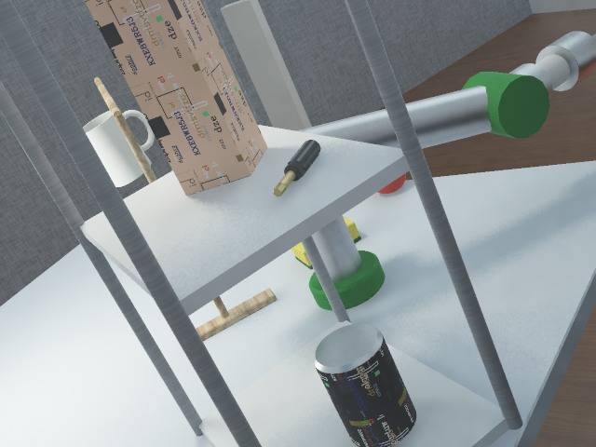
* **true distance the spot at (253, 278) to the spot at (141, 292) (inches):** 10.2
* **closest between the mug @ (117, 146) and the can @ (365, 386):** can
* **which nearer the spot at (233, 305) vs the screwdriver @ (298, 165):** screwdriver @ (298, 165)
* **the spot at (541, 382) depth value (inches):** 30.3
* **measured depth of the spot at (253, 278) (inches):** 49.1
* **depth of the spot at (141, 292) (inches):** 54.5
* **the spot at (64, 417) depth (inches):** 43.3
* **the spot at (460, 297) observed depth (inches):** 26.3
